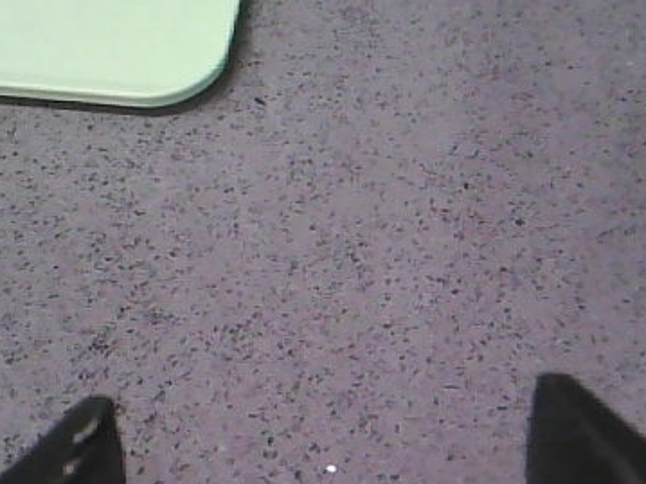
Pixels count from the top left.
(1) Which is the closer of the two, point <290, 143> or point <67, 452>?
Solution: point <67, 452>
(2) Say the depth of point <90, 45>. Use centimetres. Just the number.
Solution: 40.6
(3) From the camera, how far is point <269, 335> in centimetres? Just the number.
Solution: 32.2
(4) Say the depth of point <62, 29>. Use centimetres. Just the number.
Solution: 41.3
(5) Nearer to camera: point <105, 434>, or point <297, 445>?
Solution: point <105, 434>
